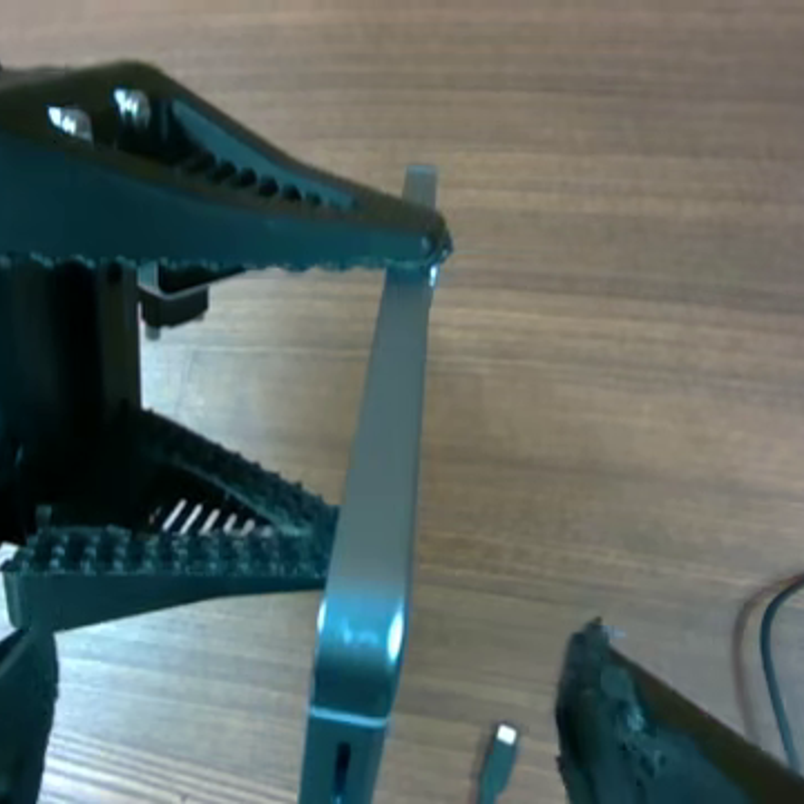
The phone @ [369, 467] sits 3.2 centimeters from the gripper's fingertips.
